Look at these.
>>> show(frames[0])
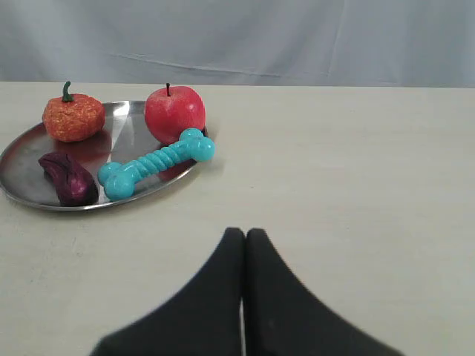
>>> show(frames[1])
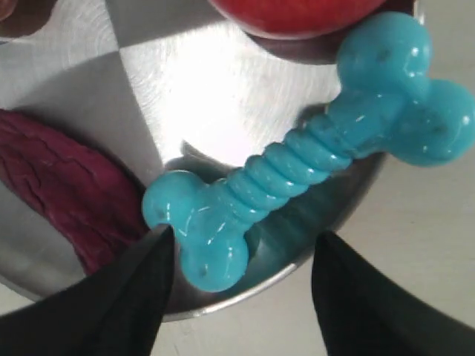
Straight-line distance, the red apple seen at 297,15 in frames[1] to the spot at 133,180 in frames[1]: 11.0 cm.
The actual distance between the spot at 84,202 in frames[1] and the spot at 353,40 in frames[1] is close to 12.6 cm.
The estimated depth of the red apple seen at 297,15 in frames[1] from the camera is 11.6 cm.
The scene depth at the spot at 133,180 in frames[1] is 18.1 cm.
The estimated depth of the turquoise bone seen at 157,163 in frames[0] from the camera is 43.3 cm.
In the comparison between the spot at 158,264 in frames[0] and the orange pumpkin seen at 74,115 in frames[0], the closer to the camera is the spot at 158,264 in frames[0].
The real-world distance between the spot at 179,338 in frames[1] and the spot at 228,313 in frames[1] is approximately 3.1 cm.
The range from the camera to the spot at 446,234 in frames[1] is 16.8 cm.
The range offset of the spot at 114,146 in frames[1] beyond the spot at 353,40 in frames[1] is 4.9 cm.
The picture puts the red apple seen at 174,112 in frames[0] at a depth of 46.8 cm.
